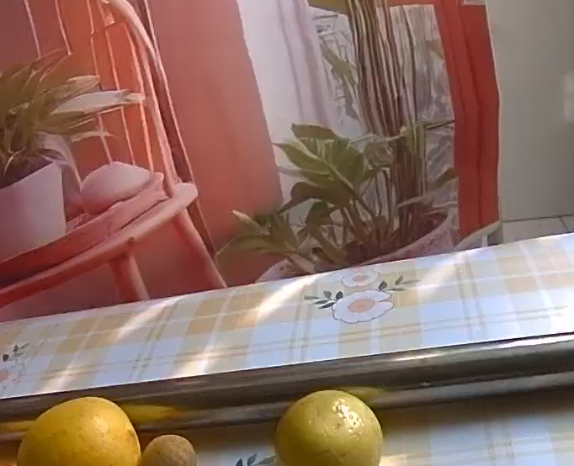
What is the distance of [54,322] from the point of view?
482 mm

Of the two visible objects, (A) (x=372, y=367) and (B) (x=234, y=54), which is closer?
(A) (x=372, y=367)

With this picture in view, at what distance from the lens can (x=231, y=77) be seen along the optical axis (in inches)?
29.52

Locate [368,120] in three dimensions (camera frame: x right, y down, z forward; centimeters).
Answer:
(10.8, -15.6, 85.0)

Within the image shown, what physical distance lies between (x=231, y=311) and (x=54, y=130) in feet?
1.200

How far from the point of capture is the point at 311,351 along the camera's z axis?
36.1cm

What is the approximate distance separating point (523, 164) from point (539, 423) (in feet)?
3.826

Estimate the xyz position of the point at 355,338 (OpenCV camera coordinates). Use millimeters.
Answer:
(40, 61, 363)

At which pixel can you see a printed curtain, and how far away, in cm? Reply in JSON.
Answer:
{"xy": [55, 32], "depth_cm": 63.0}

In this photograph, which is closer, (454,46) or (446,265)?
(446,265)

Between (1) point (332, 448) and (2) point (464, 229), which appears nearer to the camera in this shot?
(1) point (332, 448)

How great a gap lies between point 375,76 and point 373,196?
172 millimetres

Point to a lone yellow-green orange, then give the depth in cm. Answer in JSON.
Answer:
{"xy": [329, 444], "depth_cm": 24.4}

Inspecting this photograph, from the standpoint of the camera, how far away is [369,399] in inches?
11.41

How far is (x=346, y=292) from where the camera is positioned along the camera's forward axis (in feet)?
1.354

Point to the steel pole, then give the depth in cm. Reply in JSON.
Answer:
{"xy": [350, 368], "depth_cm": 29.4}

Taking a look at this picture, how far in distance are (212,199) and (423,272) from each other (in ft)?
1.402

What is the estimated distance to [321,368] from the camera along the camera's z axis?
0.299 metres

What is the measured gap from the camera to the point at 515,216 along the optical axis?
1.384 m

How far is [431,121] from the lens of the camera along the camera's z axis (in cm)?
88.9
